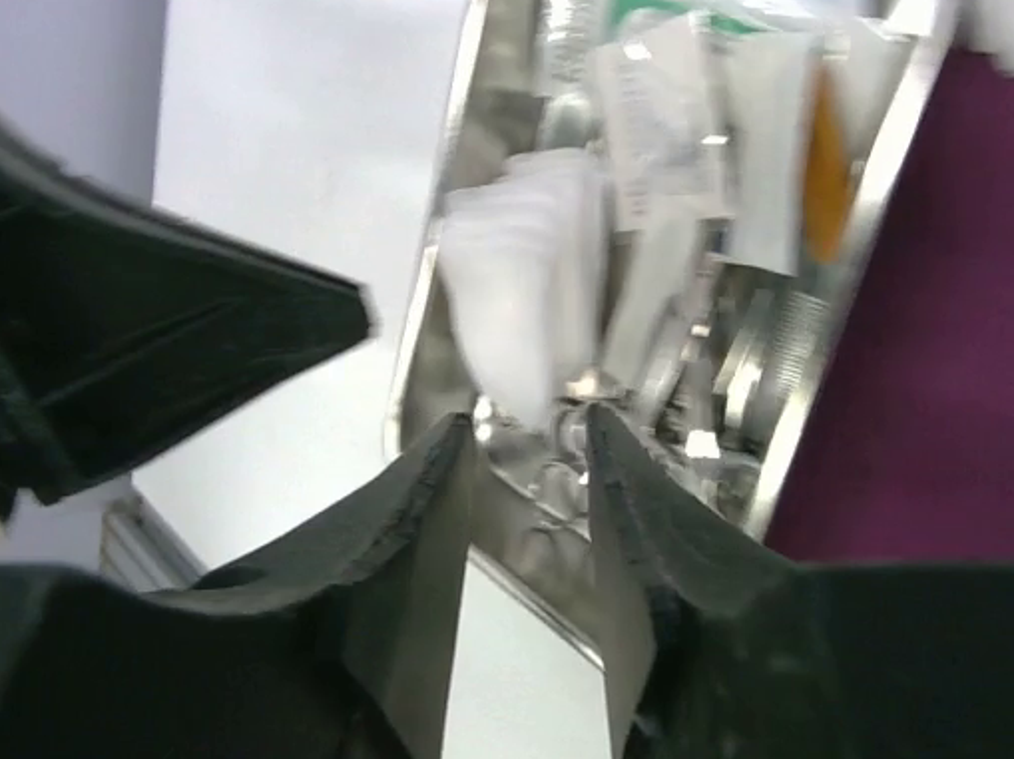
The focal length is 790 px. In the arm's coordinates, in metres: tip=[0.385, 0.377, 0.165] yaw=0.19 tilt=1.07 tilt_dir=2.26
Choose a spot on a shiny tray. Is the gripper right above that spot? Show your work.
Shiny tray: at (526, 544)
Spot straight below the gripper: (801, 388)
Offset right in the picture ≈ -0.108 m
Offset up in the picture ≈ -0.065 m
Picture right, in the arm's axes = (cos(yaw), sin(yaw)) = (cos(0.19), sin(0.19)) = (0.982, 0.189)
Picture up, in the arm's axes = (-sin(yaw), cos(yaw)) = (-0.189, 0.982)
Move = offset right × picture right + offset up × picture up = -0.108 × (0.982, 0.189) + (-0.065) × (-0.189, 0.982) = (-0.094, -0.084) m
Target = tip + move = (0.385, 0.377) + (-0.094, -0.084) = (0.291, 0.293) m
Length of the move = √((-0.094)² + (-0.084)²) = 0.126 m
Lined up (within 0.02 m)? 0.126 ≥ 0.02, so no
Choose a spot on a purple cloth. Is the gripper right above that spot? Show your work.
Purple cloth: at (1001, 419)
Spot straight below the gripper: (801, 388)
Offset right in the picture ≈ 0.054 m
Offset up in the picture ≈ -0.007 m
Picture right, in the arm's axes = (cos(yaw), sin(yaw)) = (cos(0.19), sin(0.19)) = (0.982, 0.189)
Picture up, in the arm's axes = (-sin(yaw), cos(yaw)) = (-0.189, 0.982)
Move = offset right × picture right + offset up × picture up = 0.054 × (0.982, 0.189) + (-0.007) × (-0.189, 0.982) = (0.054, 0.003) m
Target = tip + move = (0.385, 0.377) + (0.054, 0.003) = (0.439, 0.380) m
Length of the move = √(0.054² + 0.003²) = 0.054 m
Lined up (within 0.02 m)? 0.054 ≥ 0.02, so no
